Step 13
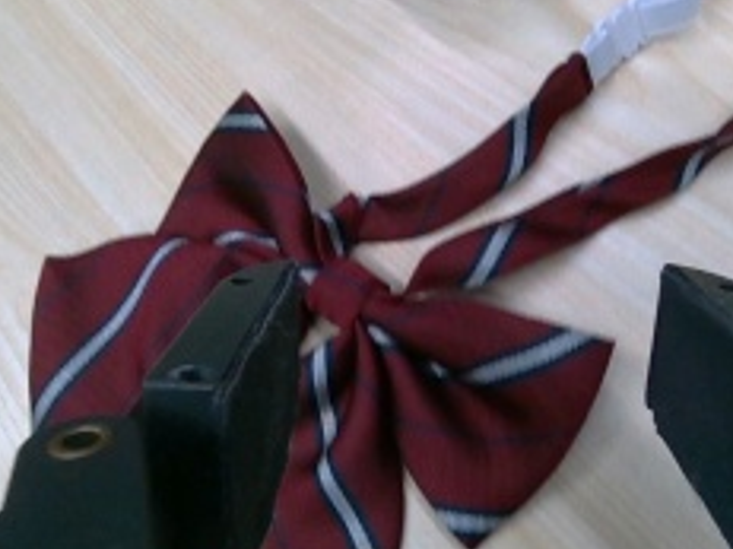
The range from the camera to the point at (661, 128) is 18.2 centimeters.
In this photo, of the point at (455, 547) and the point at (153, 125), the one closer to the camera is the point at (455, 547).
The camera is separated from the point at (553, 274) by 17.6 centimeters.
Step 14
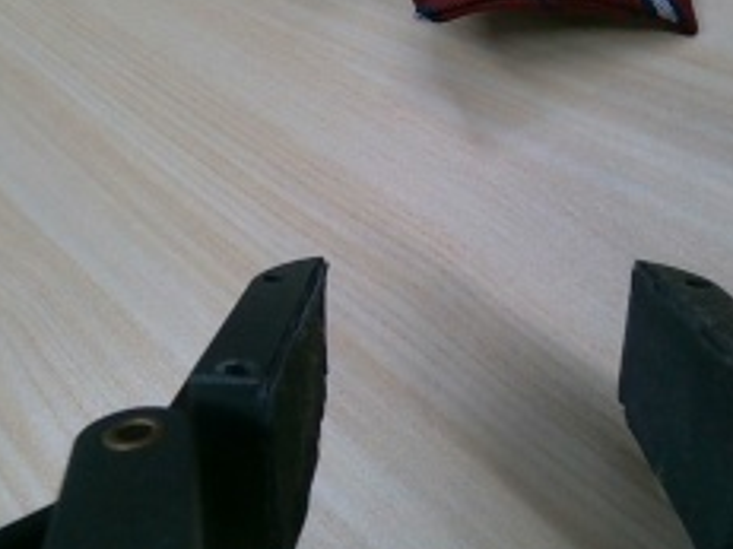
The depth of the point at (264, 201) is 16.5 centimeters.
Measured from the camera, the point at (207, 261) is 16.5 centimeters away.
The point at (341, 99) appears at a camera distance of 16.8 centimeters.
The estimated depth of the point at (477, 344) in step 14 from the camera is 13.5 centimeters.
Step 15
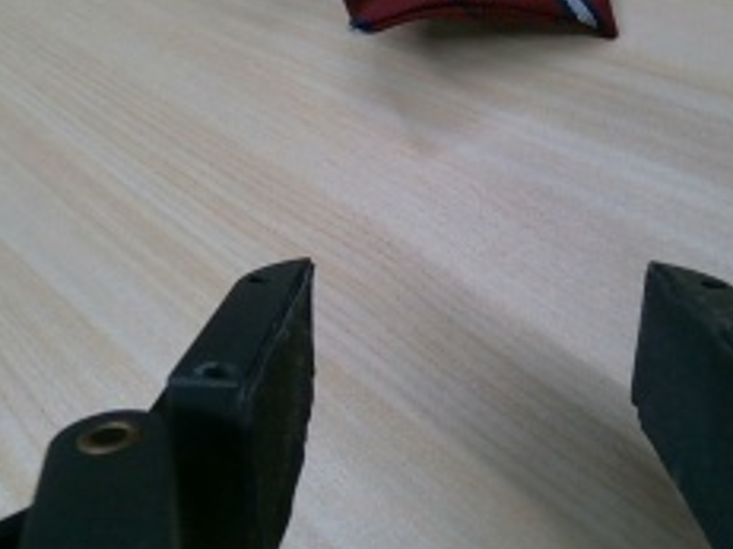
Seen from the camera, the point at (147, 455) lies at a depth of 6.7 centimeters.
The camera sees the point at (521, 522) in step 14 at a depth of 12.1 centimeters.
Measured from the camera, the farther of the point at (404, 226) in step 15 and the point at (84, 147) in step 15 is the point at (84, 147) in step 15.
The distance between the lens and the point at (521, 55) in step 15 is 15.9 centimeters.
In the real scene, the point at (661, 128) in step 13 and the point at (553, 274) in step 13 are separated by 5.1 centimeters, point to point.
